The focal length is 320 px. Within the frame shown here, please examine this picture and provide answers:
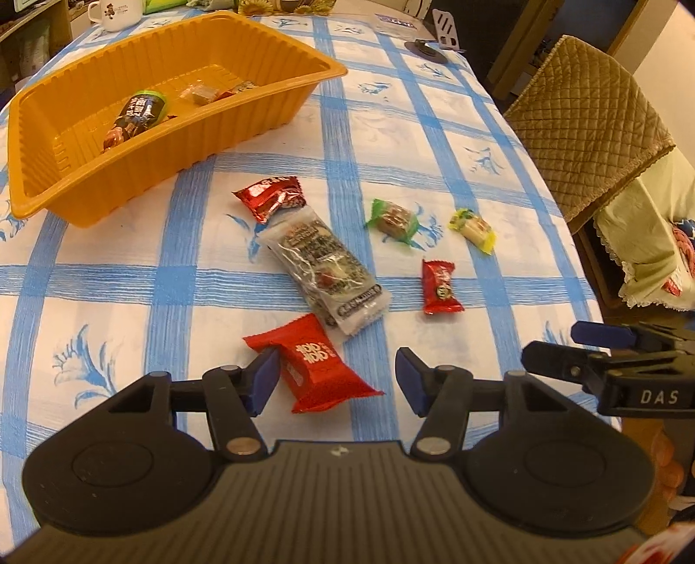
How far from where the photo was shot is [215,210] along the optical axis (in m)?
0.216

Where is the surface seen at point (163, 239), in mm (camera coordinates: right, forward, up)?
(-119, 197, 24)

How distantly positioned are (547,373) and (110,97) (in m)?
0.444

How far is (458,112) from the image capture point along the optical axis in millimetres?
376

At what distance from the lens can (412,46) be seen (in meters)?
0.478

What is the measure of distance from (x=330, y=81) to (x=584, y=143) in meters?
0.668

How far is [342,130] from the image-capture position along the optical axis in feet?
0.960

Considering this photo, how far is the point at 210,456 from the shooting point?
5.4 cm

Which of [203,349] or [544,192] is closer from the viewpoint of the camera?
[203,349]

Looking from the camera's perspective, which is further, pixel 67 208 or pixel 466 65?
pixel 466 65

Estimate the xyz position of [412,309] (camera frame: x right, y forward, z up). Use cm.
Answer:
(5.0, 21.6, -2.4)

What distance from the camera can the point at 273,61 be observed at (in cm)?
26.8

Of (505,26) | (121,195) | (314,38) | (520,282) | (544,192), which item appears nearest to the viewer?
(121,195)

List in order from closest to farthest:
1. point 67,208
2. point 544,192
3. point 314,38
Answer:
point 67,208 < point 544,192 < point 314,38

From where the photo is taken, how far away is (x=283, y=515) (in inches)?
1.64

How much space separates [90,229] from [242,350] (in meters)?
0.149

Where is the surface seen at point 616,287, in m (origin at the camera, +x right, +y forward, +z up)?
(1.553, 1.318, -0.073)

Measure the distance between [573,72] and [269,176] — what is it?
2.846 ft

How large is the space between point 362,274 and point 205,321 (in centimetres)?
9.9

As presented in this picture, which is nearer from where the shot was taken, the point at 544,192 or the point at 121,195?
the point at 121,195

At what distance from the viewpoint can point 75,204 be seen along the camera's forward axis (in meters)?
0.152

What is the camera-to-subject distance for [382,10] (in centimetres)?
59.3

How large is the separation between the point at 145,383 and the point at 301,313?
122mm
